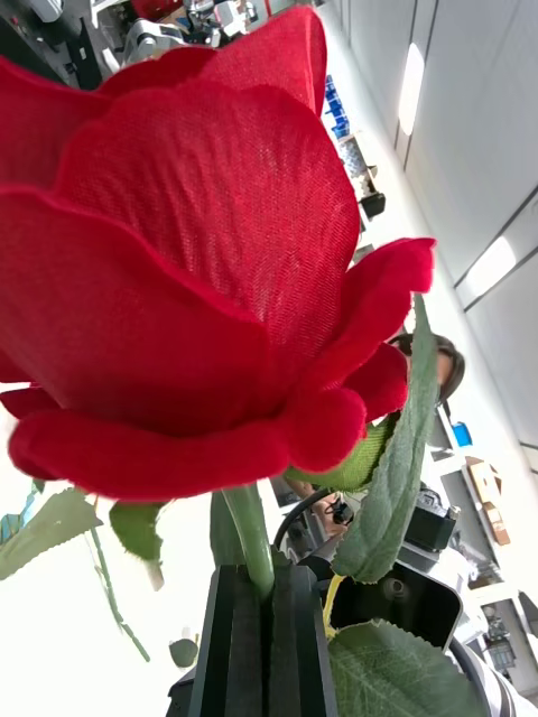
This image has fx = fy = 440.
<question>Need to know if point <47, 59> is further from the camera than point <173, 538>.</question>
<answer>Yes.</answer>
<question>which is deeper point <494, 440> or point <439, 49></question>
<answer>Point <494, 440>.</answer>
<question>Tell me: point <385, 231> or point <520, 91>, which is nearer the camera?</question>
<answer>Point <520, 91>.</answer>
